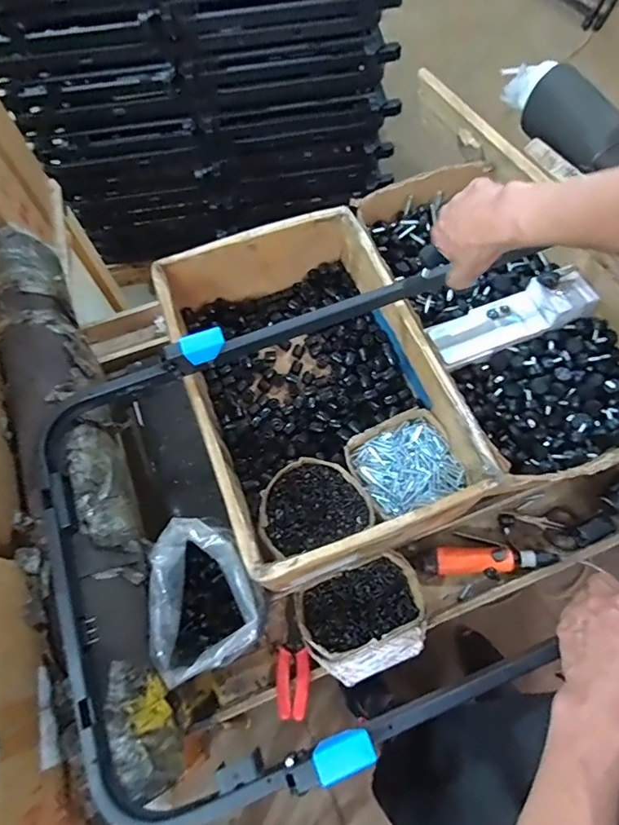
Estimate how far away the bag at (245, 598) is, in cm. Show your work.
Edges: (175, 517), (175, 687)
Real size across the view ≈ 23.0 cm
Size in pixels = 687 - 517 = 170 px
Focal length ≈ 480 px
Depth = focal length * real size / size in pixels = 480 * 23.0 / 170 = 64.9 cm
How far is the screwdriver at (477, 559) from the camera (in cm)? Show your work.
Edges: (414, 561), (557, 561)
Real size across the view ≈ 22.3 cm
Size in pixels = 557 - 414 = 143 px
Depth = focal length * real size / size in pixels = 480 * 22.3 / 143 = 74.9 cm
